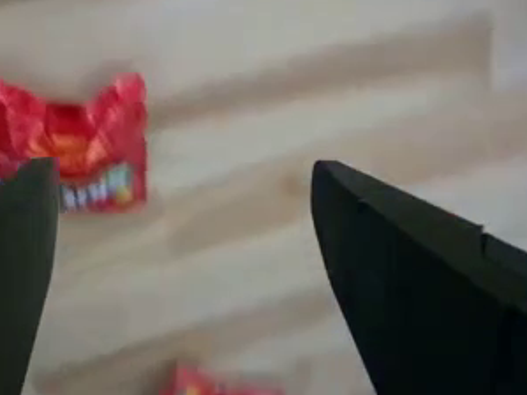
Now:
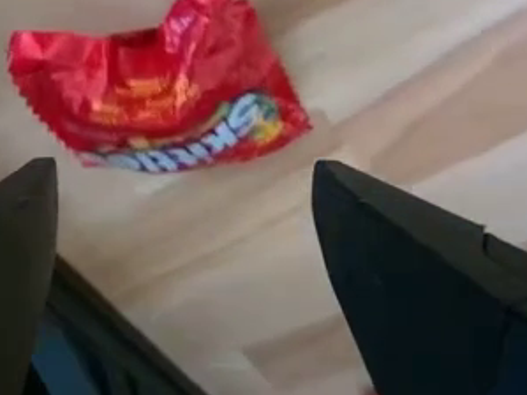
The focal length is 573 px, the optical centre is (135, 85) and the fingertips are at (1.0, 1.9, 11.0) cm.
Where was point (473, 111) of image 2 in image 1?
[238, 211]
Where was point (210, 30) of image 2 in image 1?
[120, 118]
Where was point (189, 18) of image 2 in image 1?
[109, 105]
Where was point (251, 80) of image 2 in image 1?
[129, 157]
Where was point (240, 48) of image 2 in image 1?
[130, 135]
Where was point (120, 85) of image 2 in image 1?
[48, 136]
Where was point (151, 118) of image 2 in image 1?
[66, 164]
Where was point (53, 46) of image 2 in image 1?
[12, 96]
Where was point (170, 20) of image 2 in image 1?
[94, 103]
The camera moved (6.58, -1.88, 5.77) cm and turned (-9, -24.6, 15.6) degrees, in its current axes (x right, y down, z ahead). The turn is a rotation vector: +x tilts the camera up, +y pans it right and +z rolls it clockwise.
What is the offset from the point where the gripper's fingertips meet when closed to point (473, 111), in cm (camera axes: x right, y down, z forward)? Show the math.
Same point in image 1: (238, 211)
Lens distortion: small
Without the rotation = (238, 211) rotated by (9, 24.6, -15.6) degrees = (551, 59)
Disparity in x = 551 − 473 = 78 px
Pixels from centre = 551 − 135 = 416 px
Depth = (focal length × move right − pixels from centre × move ahead) ÷ disparity = (573 × 6.58 − 416 × 5.77) ÷ 78 = (3770.34 − 2400.32) ÷ 78 = 1370.02 ÷ 78 = 17.6 cm
Right of the camera = (x − centre x) × depth ÷ focal length = (473 − 135) × 17.6 ÷ 573 = 10.4 cm
Down from the camera = (y − centre y) × depth ÷ focal length = (111 − 85) × 17.6 ÷ 573 = 0.8 cm
Offset = (right, down, depth) − fingertips = (10.4, 0.8, 17.6) − (1.0, 1.9, 11.0) = (9.4, -1.1, 6.6) cm
Would the fingertips close on that exact spot? no
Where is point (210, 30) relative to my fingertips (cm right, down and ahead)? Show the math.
Same point in image 1: (120, 118)
Lens distortion: small
Without the rotation = (120, 118) rotated by (9, 24.6, -15.6) degrees = (375, -7)
Disparity in x = 375 − 210 = 165 px
Pixels from centre = 375 − 135 = 240 px
Depth = (focal length × move right − pixels from centre × move ahead) ÷ disparity = (573 × 6.58 − 240 × 5.77) ÷ 165 = (3770.34 − 1384.8) ÷ 165 = 2385.54 ÷ 165 = 14.5 cm
Right of the camera = (x − centre x) × depth ÷ focal length = (210 − 135) × 14.5 ÷ 573 = 1.9 cm
Down from the camera = (y − centre y) × depth ÷ focal length = (30 − 85) × 14.5 ÷ 573 = -1.4 cm
Offset = (right, down, depth) − fingertips = (1.9, -1.4, 14.5) − (1.0, 1.9, 11.0) = (0.9, -3.3, 3.5) cm
Would the fingertips close on that exact spot? no
